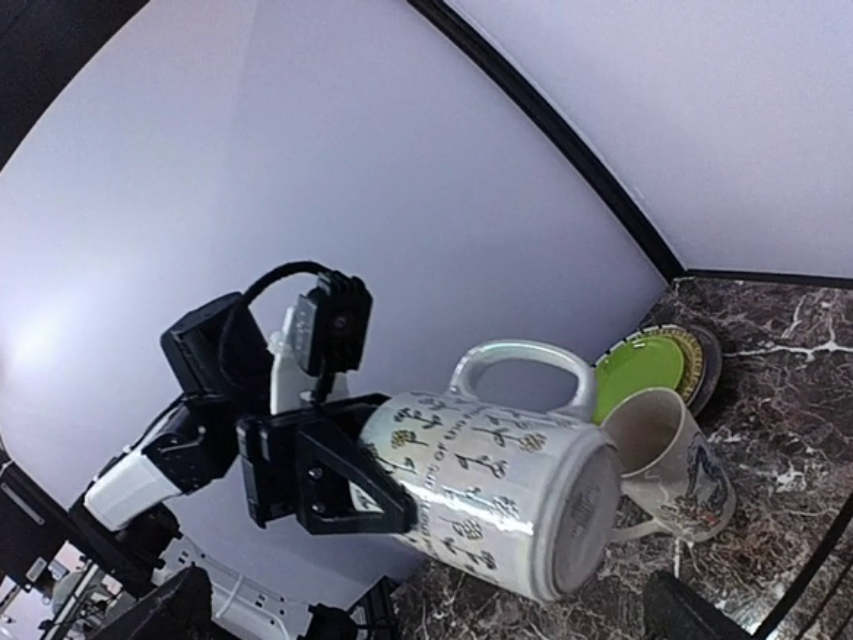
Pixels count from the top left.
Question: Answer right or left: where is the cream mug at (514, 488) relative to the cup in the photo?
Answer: left

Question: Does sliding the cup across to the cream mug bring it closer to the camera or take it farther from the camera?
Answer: closer

